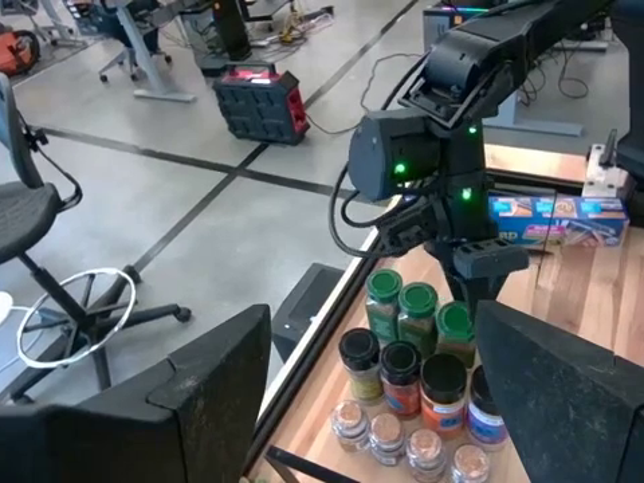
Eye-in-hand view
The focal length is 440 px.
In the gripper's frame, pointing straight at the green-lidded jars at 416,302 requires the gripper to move down.
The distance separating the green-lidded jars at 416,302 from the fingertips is 40 centimeters.
